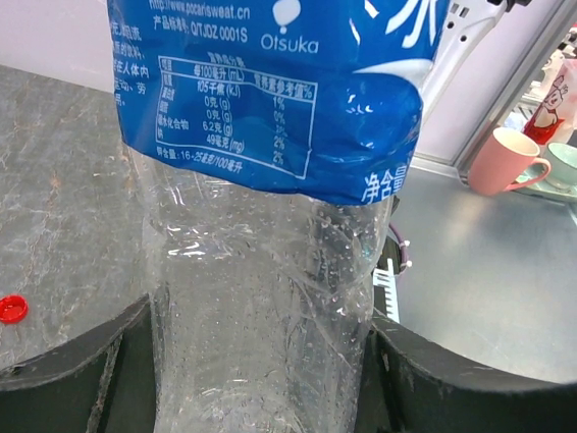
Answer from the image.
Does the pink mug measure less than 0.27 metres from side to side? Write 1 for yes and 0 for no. 1
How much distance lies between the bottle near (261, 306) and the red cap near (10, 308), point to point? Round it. 0.42 metres
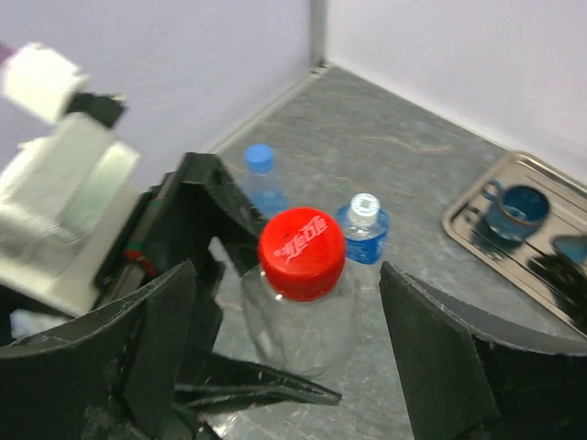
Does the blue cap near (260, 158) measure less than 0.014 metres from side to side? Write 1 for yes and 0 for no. 0
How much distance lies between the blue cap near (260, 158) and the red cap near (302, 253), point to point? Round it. 0.31 metres
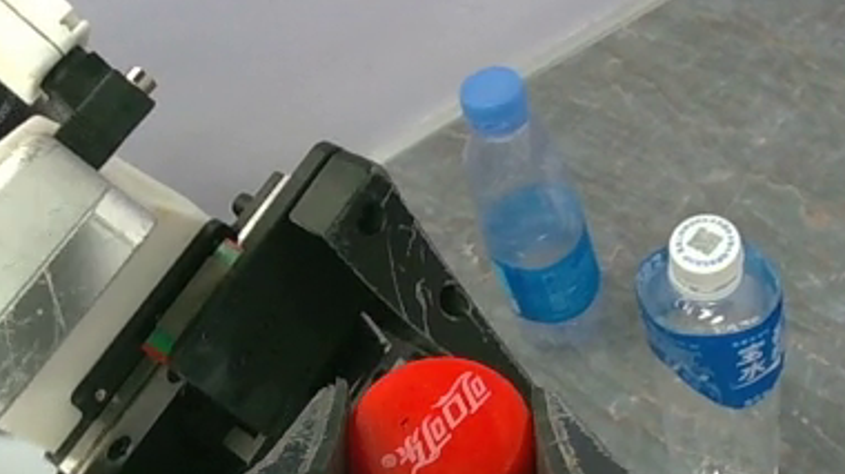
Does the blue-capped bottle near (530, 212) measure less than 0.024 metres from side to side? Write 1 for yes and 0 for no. 0
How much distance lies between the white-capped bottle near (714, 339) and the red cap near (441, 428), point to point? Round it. 0.28 metres
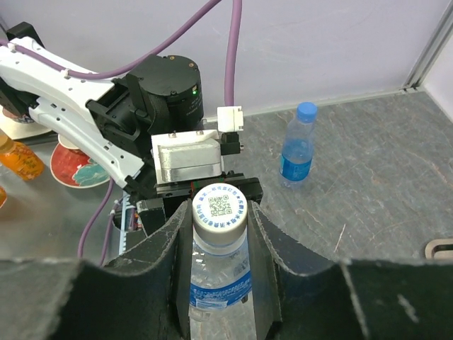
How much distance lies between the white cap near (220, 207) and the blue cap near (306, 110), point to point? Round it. 0.36 metres
